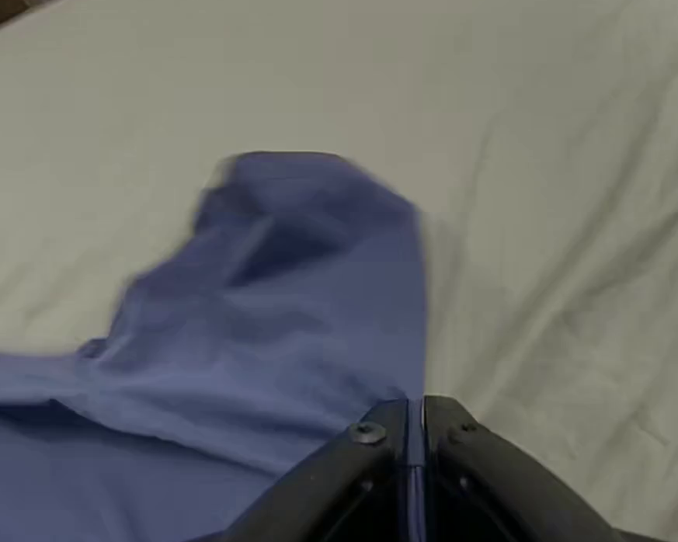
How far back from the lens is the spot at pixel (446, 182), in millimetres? 255 mm
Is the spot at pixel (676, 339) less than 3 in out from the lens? No
